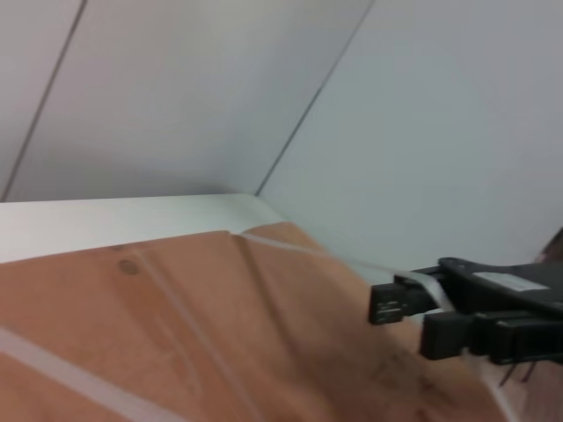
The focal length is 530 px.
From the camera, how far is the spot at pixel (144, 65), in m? Looks like 0.621 m.
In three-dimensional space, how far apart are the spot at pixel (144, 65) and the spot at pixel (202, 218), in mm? 205 mm
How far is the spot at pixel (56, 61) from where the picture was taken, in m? Close to 0.551 m.
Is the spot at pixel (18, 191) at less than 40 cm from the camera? no
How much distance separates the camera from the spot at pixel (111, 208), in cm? The spot at pixel (111, 208) sits about 61.0 cm away.
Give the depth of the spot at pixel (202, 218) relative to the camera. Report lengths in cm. I'd estimate 70.9 cm.
